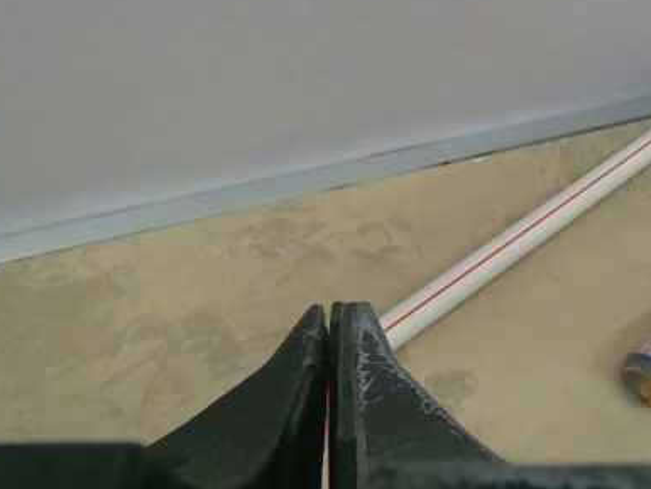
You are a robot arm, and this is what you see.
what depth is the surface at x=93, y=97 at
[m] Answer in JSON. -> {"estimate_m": 0.475}
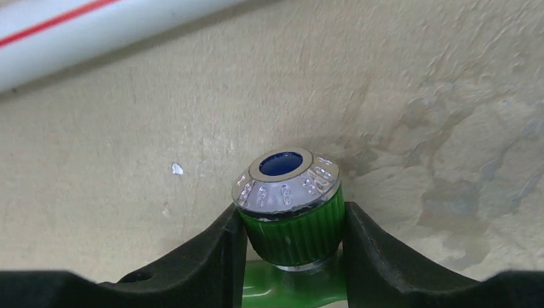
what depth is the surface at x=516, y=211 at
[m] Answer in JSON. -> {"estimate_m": 0.148}
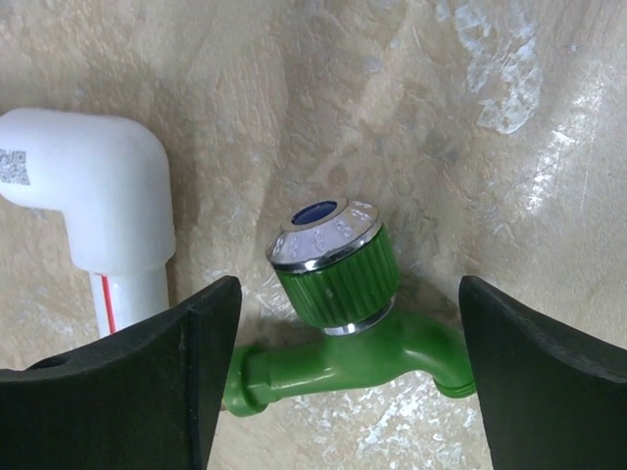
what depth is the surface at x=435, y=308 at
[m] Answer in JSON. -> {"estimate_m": 0.158}
